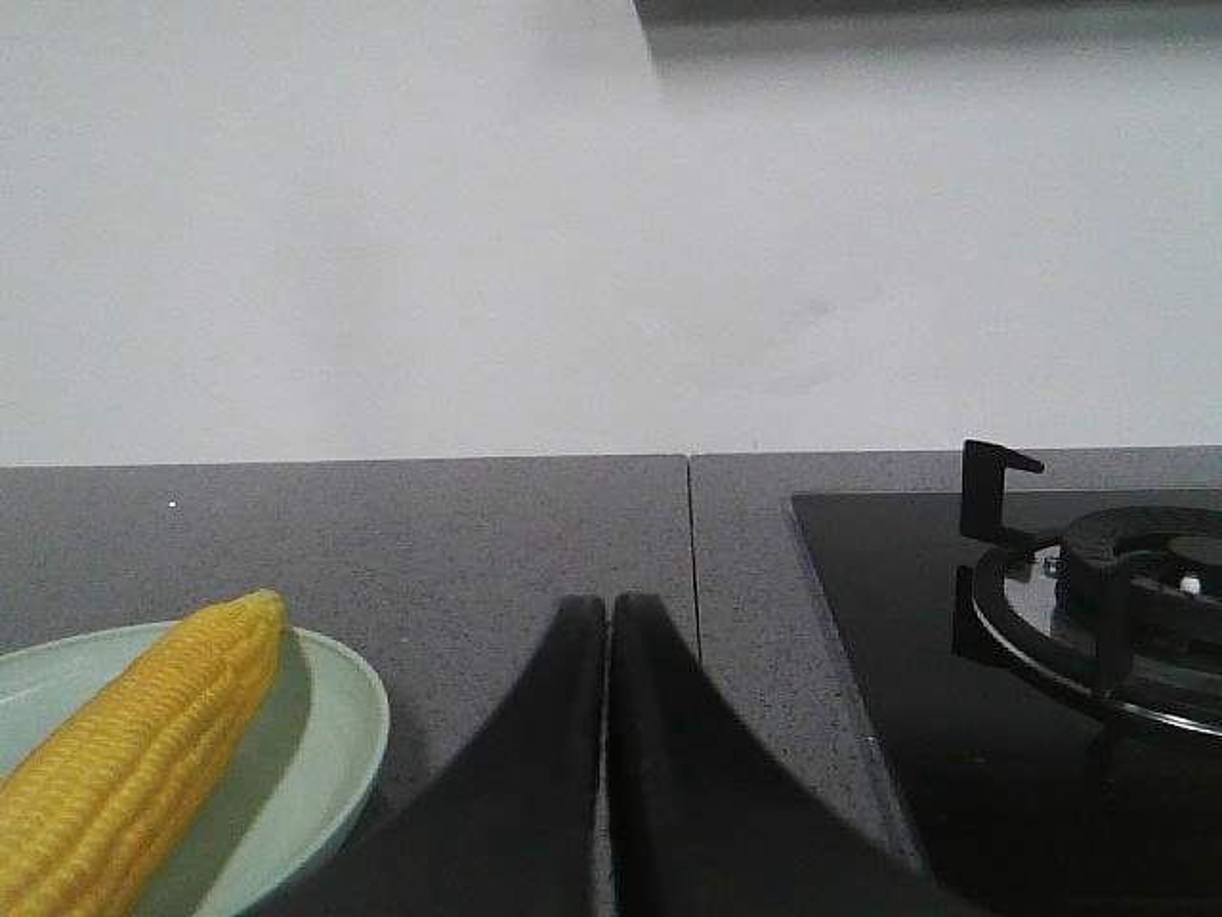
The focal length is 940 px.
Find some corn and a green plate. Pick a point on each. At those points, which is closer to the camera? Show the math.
Corn: pixel (104, 801), depth ≈ 24.8 cm
Green plate: pixel (291, 793), depth ≈ 30.8 cm
Compare the depths: 24.8 < 30.8
Closer: corn
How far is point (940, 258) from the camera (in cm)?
63.3
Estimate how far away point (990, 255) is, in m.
0.631
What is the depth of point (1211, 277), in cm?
63.2
